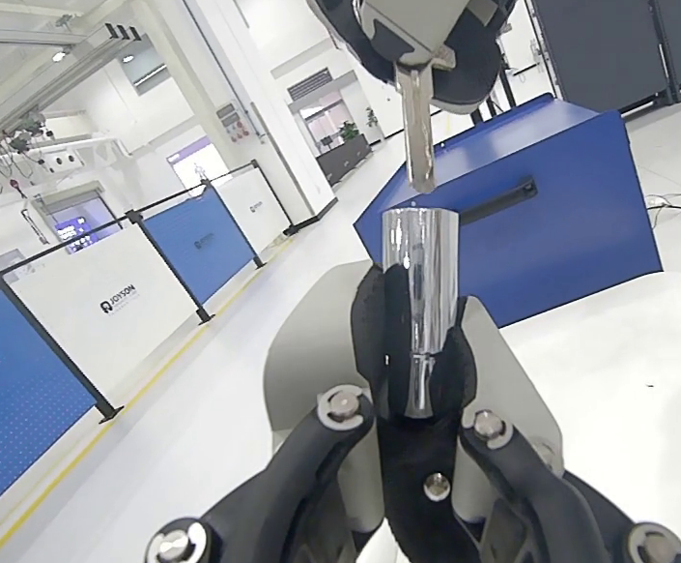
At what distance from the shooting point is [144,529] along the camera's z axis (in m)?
1.834

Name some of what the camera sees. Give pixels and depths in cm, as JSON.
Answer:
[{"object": "chrome cylinder", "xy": [417, 293], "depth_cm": 11.7}, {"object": "key", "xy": [417, 130], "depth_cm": 13.1}]

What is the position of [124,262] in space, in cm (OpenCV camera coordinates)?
(-173.6, -14.6, 405.8)

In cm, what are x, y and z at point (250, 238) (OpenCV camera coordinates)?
(-104.5, -50.2, 576.6)

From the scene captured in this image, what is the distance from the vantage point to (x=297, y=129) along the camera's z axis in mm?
6639

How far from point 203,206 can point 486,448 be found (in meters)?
5.389

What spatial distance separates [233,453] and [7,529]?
4.922 ft

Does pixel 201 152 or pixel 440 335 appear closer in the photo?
pixel 440 335

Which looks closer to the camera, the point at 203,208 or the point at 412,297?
the point at 412,297

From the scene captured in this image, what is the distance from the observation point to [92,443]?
3116 millimetres

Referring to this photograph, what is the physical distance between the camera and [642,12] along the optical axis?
10.500 ft

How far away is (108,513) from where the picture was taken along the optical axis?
2.119 m

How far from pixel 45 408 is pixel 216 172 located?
410.6 cm

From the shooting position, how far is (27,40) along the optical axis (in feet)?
16.648

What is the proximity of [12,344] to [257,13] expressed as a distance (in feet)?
19.201

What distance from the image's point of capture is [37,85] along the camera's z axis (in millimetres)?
5527

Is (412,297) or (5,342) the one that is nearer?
(412,297)

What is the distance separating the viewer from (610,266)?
63.0 cm
